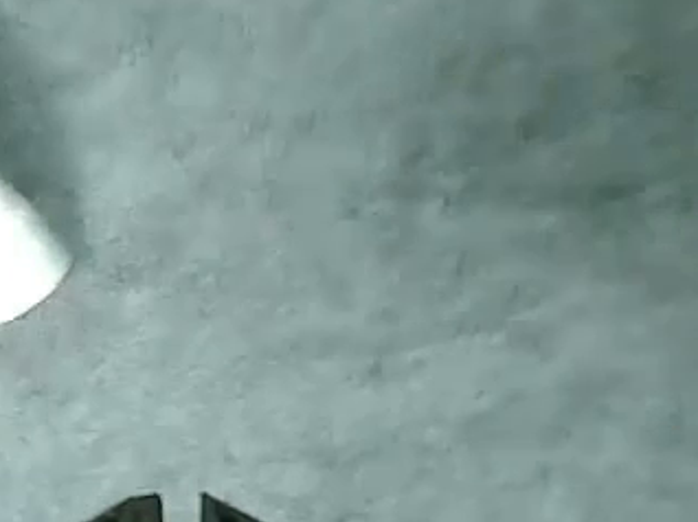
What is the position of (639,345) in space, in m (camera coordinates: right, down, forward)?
(0.065, 0.019, 0.233)

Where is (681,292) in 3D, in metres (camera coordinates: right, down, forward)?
(0.073, 0.008, 0.232)

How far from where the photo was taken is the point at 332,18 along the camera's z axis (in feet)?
0.740

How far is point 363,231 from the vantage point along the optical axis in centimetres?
23.0

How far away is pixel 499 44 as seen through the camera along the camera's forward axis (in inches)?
8.92

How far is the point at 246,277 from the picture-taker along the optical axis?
0.757 ft

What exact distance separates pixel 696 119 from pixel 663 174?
0.013 meters

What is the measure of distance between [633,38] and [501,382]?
3.12 inches

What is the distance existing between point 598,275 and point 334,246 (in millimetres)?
59

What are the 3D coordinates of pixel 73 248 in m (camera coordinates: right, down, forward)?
(-0.065, -0.003, 0.230)

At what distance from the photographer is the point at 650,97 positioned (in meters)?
0.228

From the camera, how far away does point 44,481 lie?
235 millimetres

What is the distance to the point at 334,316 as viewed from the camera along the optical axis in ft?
0.761

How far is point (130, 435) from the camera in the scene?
0.234 metres

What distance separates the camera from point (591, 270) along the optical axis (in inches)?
9.11

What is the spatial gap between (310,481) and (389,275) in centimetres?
5.3

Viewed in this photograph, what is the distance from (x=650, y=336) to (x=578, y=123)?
0.050 m

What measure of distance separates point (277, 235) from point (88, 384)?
5.8 centimetres
